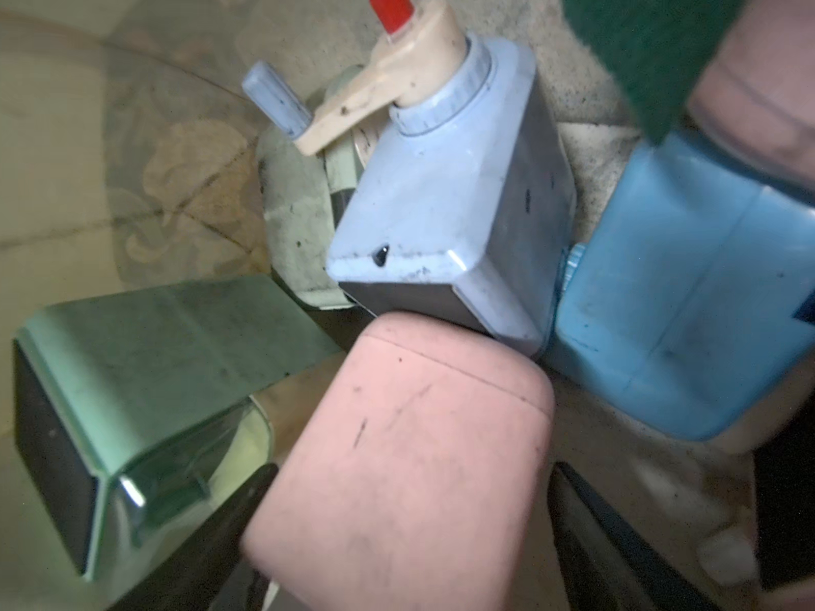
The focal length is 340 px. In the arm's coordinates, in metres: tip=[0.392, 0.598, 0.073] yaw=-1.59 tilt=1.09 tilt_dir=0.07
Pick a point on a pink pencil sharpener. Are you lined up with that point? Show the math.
Pink pencil sharpener: at (402, 422)
Where the gripper would land if it went straight down: (420, 494)
Offset right in the image ≈ 0.002 m
Offset up in the image ≈ 0.008 m
Image right, in the arm's axes = (cos(yaw), sin(yaw)) = (cos(-1.59), sin(-1.59)) = (-0.019, -1.000)
Image up, in the arm's axes = (-sin(yaw), cos(yaw)) = (1.000, -0.019)
Move = offset right * image right + offset up * image up = 0.002 * (-0.019, -1.000) + 0.008 * (1.000, -0.019) = (0.008, -0.002) m
Goal = tip + move = (0.392, 0.598) + (0.008, -0.002) = (0.400, 0.596) m
Distance to move = sqrt(0.008^2 + (-0.002)^2) = 0.008 m
Lined up (within 0.02 m)? 0.008 < 0.02, so yes
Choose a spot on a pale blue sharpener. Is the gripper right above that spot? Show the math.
Pale blue sharpener: at (444, 212)
Where the gripper would land if it went straight down: (420, 494)
Offset right in the image ≈ 0.014 m
Offset up in the image ≈ 0.050 m
Image right, in the arm's axes = (cos(yaw), sin(yaw)) = (cos(-1.59), sin(-1.59)) = (-0.019, -1.000)
Image up, in the arm's axes = (-sin(yaw), cos(yaw)) = (1.000, -0.019)
Move = offset right * image right + offset up * image up = 0.014 * (-0.019, -1.000) + 0.050 * (1.000, -0.019) = (0.050, -0.015) m
Goal = tip + move = (0.392, 0.598) + (0.050, -0.015) = (0.442, 0.583) m
Distance to move = sqrt(0.050^2 + (-0.015)^2) = 0.052 m
Lined up (within 0.02 m)? 0.052 >= 0.02, so no
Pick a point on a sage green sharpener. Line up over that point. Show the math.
Sage green sharpener: at (148, 370)
Where the gripper would land if it went straight down: (420, 494)
Offset right in the image ≈ -0.062 m
Offset up in the image ≈ 0.022 m
Image right, in the arm's axes = (cos(yaw), sin(yaw)) = (cos(-1.59), sin(-1.59)) = (-0.019, -1.000)
Image up, in the arm's axes = (-sin(yaw), cos(yaw)) = (1.000, -0.019)
Move = offset right * image right + offset up * image up = -0.062 * (-0.019, -1.000) + 0.022 * (1.000, -0.019) = (0.023, 0.062) m
Goal = tip + move = (0.392, 0.598) + (0.023, 0.062) = (0.415, 0.660) m
Distance to move = sqrt(0.023^2 + 0.062^2) = 0.066 m
Lined up before moving (within 0.02 m)? 0.066 >= 0.02, so no
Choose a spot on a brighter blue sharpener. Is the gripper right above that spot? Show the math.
Brighter blue sharpener: at (677, 328)
Where the gripper would land if it went straight down: (420, 494)
Offset right in the image ≈ 0.073 m
Offset up in the image ≈ 0.035 m
Image right, in the arm's axes = (cos(yaw), sin(yaw)) = (cos(-1.59), sin(-1.59)) = (-0.019, -1.000)
Image up, in the arm's axes = (-sin(yaw), cos(yaw)) = (1.000, -0.019)
Move = offset right * image right + offset up * image up = 0.073 * (-0.019, -1.000) + 0.035 * (1.000, -0.019) = (0.034, -0.074) m
Goal = tip + move = (0.392, 0.598) + (0.034, -0.074) = (0.426, 0.524) m
Distance to move = sqrt(0.034^2 + (-0.074)^2) = 0.081 m
Lined up (within 0.02 m)? 0.081 >= 0.02, so no
